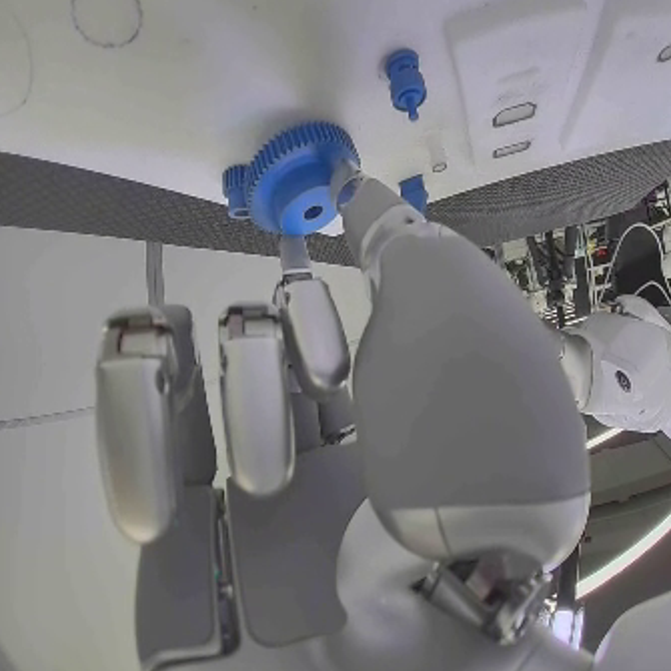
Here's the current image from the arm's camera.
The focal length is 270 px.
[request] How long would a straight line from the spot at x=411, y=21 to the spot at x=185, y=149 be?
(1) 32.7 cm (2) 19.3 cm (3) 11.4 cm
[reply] 3
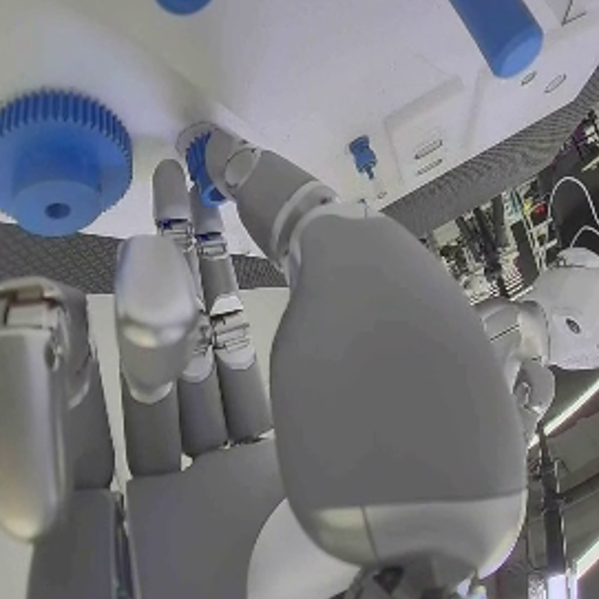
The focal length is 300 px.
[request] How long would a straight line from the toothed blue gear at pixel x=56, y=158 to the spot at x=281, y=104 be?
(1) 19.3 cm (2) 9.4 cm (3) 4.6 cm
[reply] 2
